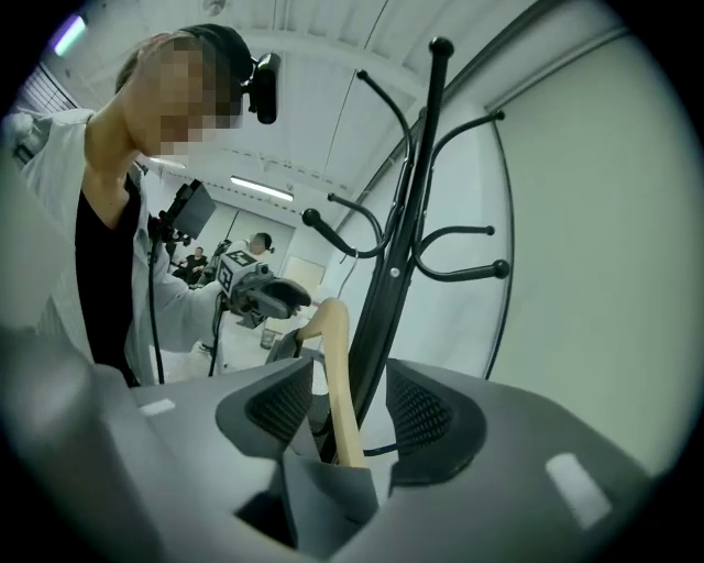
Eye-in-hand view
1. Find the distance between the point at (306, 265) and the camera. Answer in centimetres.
Approximately 379 cm.
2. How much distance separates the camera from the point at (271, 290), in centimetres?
Approximately 31 cm.
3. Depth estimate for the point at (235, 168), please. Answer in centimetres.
Approximately 248 cm.
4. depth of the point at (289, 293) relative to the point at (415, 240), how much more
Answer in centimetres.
Approximately 11 cm.
